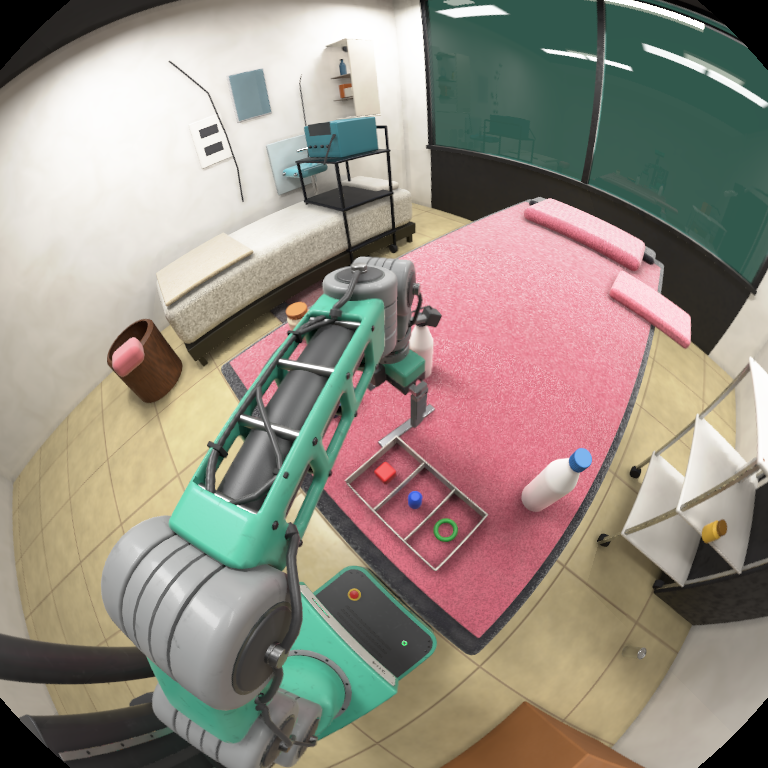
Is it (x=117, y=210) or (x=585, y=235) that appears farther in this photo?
(x=117, y=210)

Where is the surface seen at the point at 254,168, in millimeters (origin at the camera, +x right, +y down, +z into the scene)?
(-1204, -2004, 2089)

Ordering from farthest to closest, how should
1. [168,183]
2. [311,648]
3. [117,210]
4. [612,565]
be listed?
[168,183], [117,210], [612,565], [311,648]

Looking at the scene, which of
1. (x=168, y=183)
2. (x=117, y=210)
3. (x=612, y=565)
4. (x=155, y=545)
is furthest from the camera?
(x=168, y=183)

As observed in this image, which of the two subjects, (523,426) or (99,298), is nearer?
(523,426)

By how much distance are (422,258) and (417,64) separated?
3157 mm

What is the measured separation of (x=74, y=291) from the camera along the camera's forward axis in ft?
4.800

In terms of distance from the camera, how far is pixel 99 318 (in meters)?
1.778

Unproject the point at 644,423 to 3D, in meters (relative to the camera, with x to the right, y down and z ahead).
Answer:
(1.681, 0.255, 1.400)

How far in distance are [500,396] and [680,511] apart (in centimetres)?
82.4

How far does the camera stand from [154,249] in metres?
1.888

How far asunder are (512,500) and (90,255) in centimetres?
312.3

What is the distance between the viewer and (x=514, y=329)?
85.7 centimetres

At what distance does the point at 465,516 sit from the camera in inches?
21.71

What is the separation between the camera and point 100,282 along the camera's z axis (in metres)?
1.635

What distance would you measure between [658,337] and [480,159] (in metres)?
2.511

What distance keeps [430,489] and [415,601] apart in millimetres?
237

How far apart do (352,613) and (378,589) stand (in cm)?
13.4

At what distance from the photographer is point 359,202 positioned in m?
2.060

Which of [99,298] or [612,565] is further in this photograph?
[99,298]

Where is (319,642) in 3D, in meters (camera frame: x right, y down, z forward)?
(-0.113, 0.454, 0.377)

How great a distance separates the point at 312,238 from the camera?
6.596 feet

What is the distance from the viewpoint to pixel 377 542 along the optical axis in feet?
1.757
